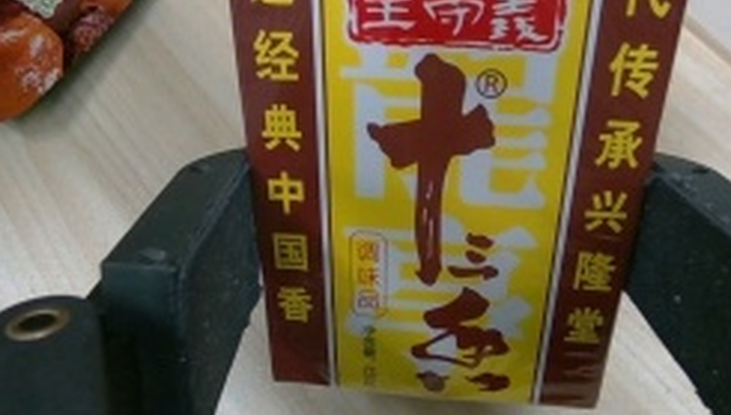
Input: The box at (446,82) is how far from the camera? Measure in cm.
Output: about 7.8cm
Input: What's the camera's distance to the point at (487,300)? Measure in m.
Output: about 0.093m
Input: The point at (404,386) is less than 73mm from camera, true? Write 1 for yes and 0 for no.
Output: 0
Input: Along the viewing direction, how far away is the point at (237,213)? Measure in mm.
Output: about 83mm
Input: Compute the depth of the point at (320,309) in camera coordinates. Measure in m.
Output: about 0.098m
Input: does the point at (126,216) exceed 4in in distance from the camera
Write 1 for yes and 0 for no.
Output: 1
